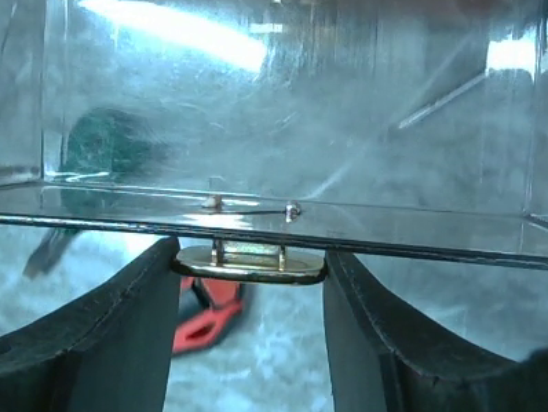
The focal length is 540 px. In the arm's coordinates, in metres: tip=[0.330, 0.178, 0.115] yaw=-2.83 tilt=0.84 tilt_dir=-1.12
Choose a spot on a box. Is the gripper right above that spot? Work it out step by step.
Box: pixel (383, 57)
Spot straight below the gripper: (249, 253)
Gap right in the image ≈ 0.040 m
Gap up in the image ≈ 0.072 m
Image right, in the arm's axes = (cos(yaw), sin(yaw)) = (cos(-2.83), sin(-2.83)) = (-0.952, -0.307)
Image up, in the arm's axes = (-sin(yaw), cos(yaw)) = (0.307, -0.952)
Move = gap right × image right + gap up × image up = 0.040 × (-0.952, -0.307) + 0.072 × (0.307, -0.952) = (-0.016, -0.081) m
New position = tip + move = (0.330, 0.178) + (-0.016, -0.081) = (0.314, 0.097) m
Distance to move = √((-0.016)² + (-0.081)²) = 0.083 m
Lined up (within 0.02 m)? 0.083 ≥ 0.02, so no
